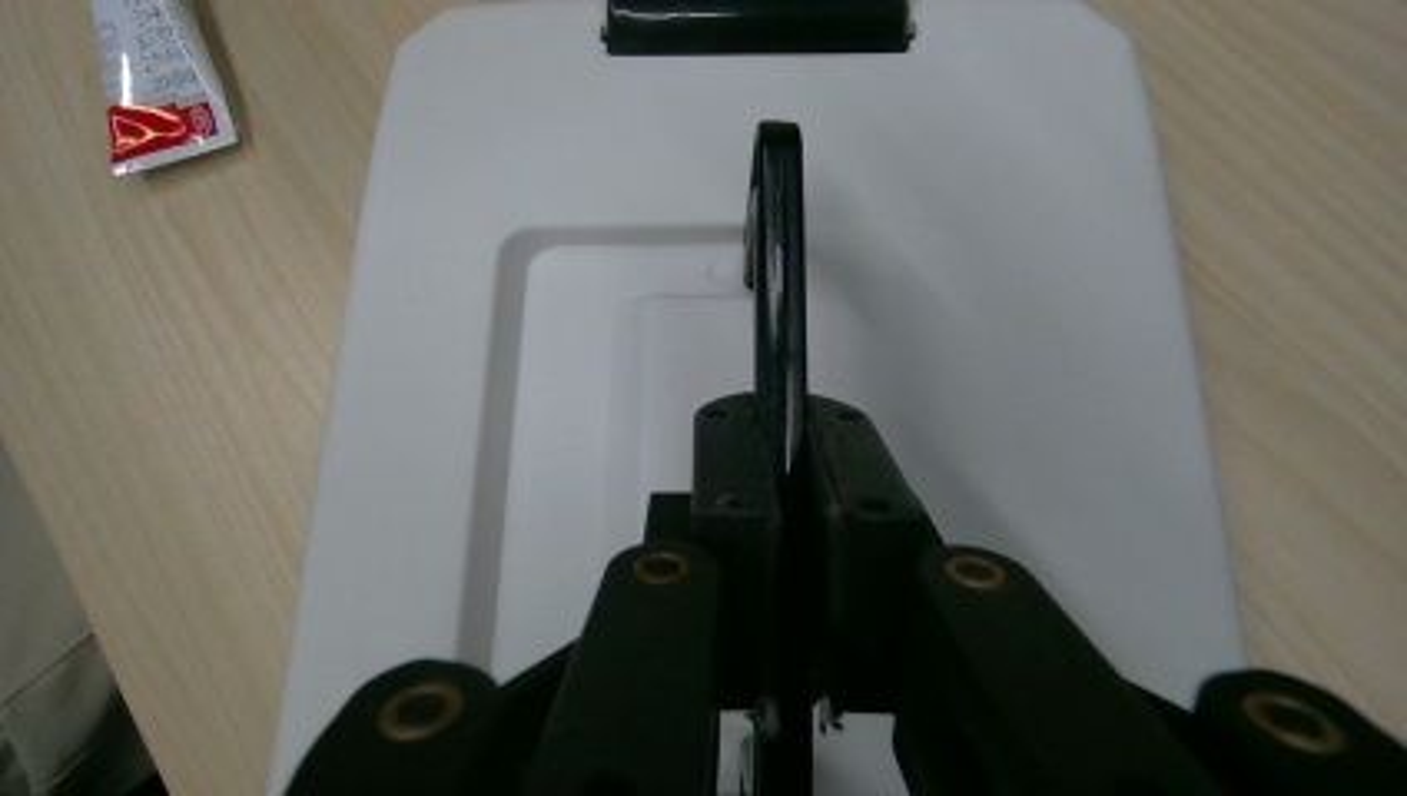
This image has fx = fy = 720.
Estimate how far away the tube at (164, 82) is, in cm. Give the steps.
Actual size ≈ 3.0 cm
Edges: (105, 89), (217, 76)
Size in the image = √((217 - 105)² + (89 - 76)²) = 113 px
Distance from the camera = focal length · actual size / size in the image = 720 · 3.0 / 113 = 19.1 cm
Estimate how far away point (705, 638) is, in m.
0.06
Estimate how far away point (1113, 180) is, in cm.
15.4
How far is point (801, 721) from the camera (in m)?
0.08
